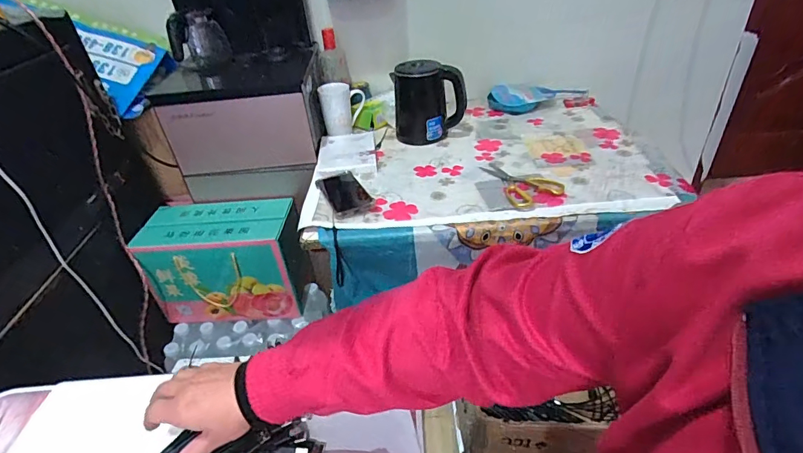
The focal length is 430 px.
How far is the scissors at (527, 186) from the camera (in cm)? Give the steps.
Edges: (480, 169), (565, 191)
True span across the line of sight ≈ 17.5 cm
Apparent span = √((565 - 480)² + (191 - 169)²) = 88 px
Depth = focal length · true span / apparent span = 430 · 17.5 / 88 = 85.5 cm
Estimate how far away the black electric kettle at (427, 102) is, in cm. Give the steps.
Edges: (427, 59), (427, 144)
True span across the line of sight ≈ 20.4 cm
Apparent span = 144 - 59 = 85 px
Depth = focal length · true span / apparent span = 430 · 20.4 / 85 = 103.2 cm
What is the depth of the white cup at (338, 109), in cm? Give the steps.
Edges: (340, 82), (340, 135)
True span across the line of sight ≈ 13.6 cm
Apparent span = 135 - 82 = 53 px
Depth = focal length · true span / apparent span = 430 · 13.6 / 53 = 110.3 cm
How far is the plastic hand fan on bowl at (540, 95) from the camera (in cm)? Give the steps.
Edges: (489, 91), (587, 95)
True span across the line of sight ≈ 26.7 cm
Apparent span = √((587 - 489)² + (95 - 91)²) = 98 px
Depth = focal length · true span / apparent span = 430 · 26.7 / 98 = 117.2 cm
